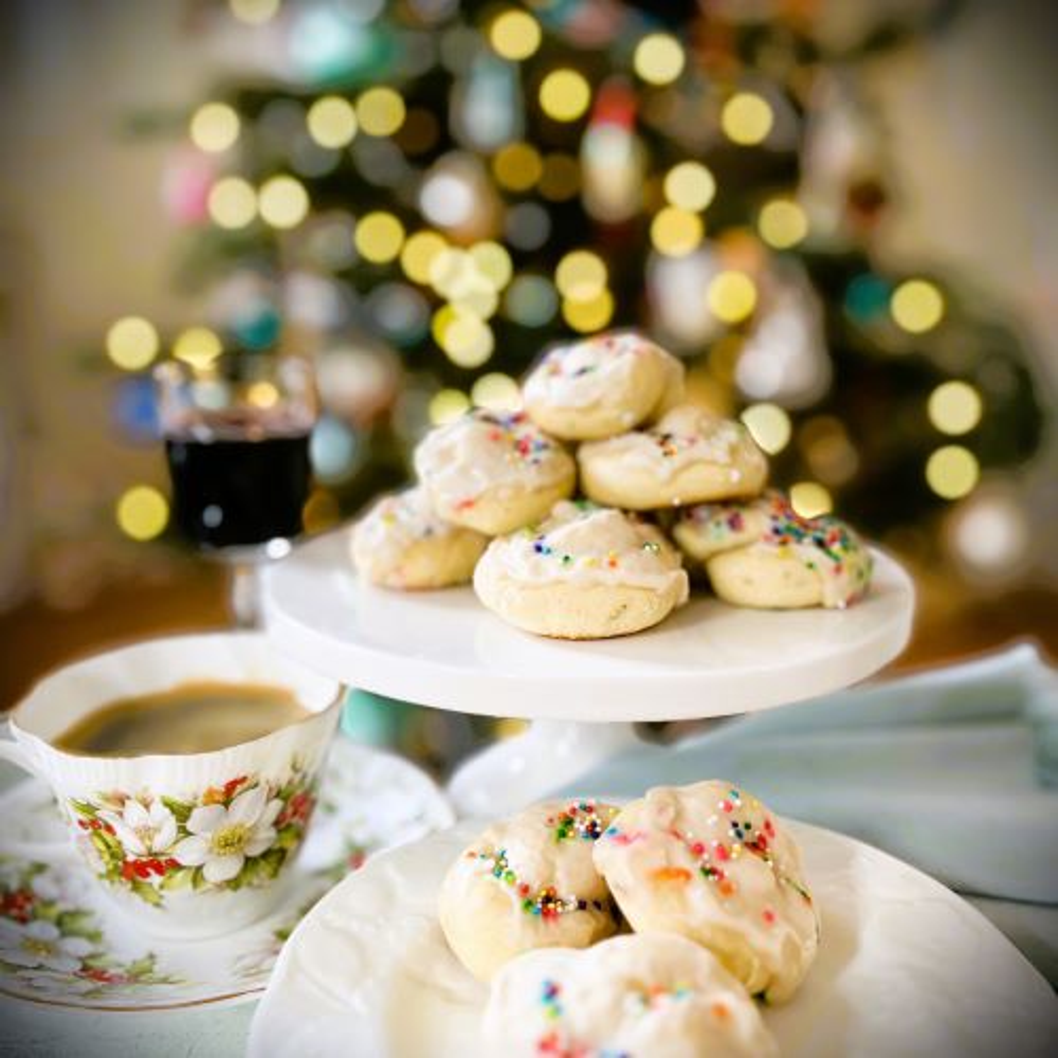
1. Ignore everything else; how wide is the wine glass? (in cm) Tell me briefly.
My estimate is 5.7 centimetres.
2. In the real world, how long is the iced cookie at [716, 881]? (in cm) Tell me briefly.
I'd guess 6.7 centimetres.
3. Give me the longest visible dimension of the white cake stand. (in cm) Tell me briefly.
Around 19.8 centimetres, longest side.
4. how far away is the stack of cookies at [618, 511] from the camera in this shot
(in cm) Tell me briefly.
Its depth is about 56.5 centimetres.
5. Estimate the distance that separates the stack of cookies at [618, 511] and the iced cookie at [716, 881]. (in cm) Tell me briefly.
It's about 14.9 centimetres.
